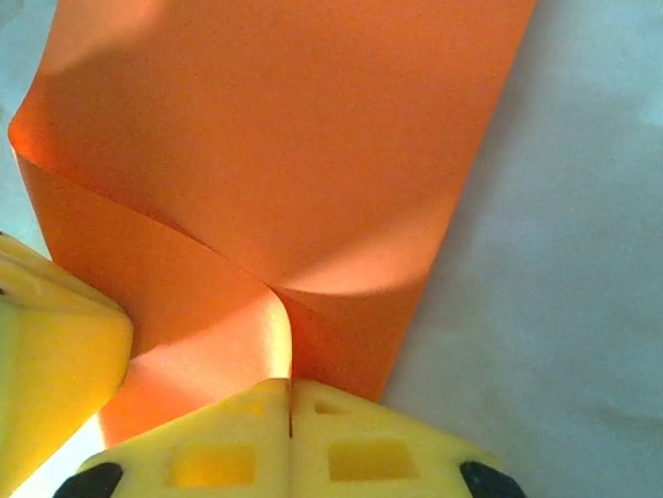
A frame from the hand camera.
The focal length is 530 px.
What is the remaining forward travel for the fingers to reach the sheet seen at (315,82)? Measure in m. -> 0.023m.
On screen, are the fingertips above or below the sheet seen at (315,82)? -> Below.
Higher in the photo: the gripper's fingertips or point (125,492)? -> The gripper's fingertips.
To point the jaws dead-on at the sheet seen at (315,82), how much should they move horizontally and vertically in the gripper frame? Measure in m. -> 0.004m right, 0.052m up.
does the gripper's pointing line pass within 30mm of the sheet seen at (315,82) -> No.
